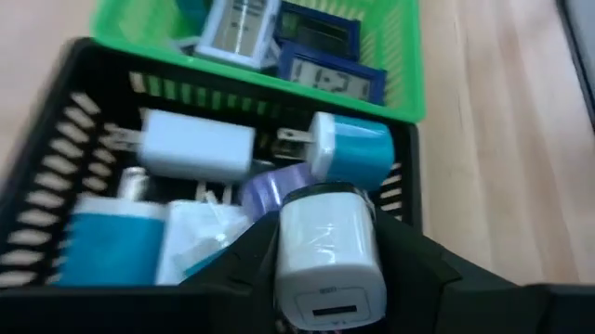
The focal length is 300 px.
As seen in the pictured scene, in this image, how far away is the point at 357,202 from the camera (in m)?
0.089

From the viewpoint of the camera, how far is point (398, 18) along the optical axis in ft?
0.614

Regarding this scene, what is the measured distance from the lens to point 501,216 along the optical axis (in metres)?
0.218

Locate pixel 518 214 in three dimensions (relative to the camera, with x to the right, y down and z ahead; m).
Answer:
(0.163, 0.034, 0.223)

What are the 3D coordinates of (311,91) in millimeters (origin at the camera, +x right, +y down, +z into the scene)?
(5, -37, 141)

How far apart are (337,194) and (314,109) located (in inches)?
2.64

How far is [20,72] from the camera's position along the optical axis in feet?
0.524

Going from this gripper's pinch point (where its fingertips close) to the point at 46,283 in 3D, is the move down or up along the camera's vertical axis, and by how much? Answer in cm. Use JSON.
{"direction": "down", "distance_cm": 2.3}

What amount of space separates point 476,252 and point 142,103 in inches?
8.82

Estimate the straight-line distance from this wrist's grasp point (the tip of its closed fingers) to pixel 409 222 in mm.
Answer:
46

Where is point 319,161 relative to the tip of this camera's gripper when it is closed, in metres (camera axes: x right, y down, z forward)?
(-0.002, -0.023, 0.021)

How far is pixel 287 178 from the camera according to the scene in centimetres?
12.9

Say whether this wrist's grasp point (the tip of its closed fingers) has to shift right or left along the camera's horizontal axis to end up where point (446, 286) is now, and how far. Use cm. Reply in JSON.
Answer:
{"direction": "right", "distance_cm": 1.8}

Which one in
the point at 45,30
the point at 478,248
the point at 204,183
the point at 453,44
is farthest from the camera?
the point at 453,44

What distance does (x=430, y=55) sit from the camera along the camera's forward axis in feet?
0.824

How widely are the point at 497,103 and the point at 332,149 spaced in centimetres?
20.7

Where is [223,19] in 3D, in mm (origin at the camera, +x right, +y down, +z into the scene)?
(-43, -85, 169)

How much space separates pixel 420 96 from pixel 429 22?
153 millimetres

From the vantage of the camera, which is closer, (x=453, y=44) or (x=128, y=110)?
(x=128, y=110)

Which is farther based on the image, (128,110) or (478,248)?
(478,248)

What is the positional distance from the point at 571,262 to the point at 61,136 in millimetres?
324

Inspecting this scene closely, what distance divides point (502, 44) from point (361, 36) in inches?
6.43

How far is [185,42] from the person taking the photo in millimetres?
170

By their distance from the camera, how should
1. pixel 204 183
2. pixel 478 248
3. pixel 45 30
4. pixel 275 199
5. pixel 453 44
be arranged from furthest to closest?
pixel 453 44
pixel 478 248
pixel 45 30
pixel 204 183
pixel 275 199

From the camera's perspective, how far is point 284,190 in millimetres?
125

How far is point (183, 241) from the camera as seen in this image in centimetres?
12.0

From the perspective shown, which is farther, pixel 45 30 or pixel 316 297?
pixel 45 30
